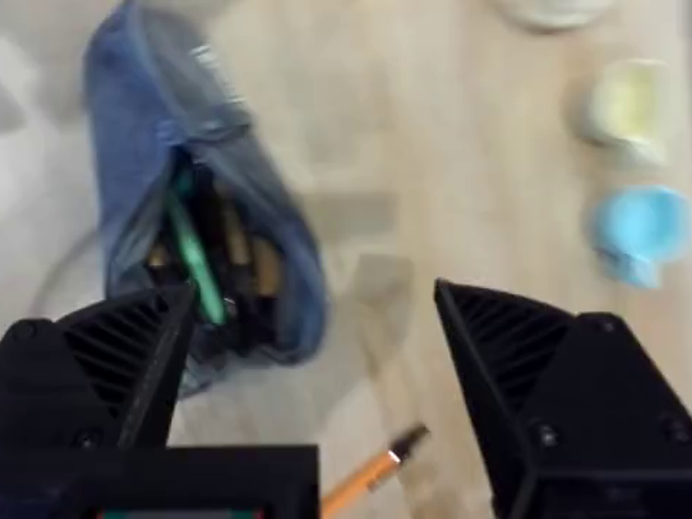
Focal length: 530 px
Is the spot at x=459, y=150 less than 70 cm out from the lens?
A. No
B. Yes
B
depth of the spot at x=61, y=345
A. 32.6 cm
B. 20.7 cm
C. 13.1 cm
C
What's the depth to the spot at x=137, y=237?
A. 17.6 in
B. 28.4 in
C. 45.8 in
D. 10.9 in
D
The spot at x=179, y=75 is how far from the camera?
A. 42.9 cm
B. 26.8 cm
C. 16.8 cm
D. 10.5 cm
B
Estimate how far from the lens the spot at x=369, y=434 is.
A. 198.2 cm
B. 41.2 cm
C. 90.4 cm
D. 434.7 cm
B
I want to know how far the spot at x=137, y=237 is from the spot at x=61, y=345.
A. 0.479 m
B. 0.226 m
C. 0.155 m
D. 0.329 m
C
